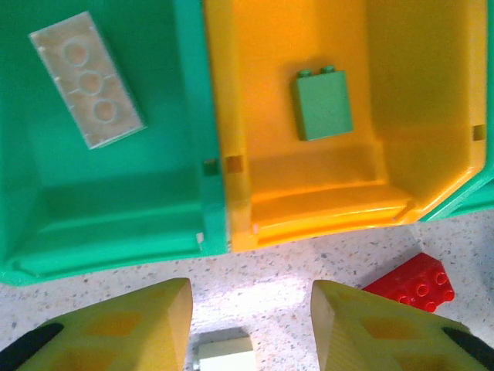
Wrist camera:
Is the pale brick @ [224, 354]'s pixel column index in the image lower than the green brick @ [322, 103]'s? Yes
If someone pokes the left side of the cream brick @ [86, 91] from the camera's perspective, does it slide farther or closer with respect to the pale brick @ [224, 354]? Closer
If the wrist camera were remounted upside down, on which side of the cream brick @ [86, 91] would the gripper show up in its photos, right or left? Left
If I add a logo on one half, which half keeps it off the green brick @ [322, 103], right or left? Left
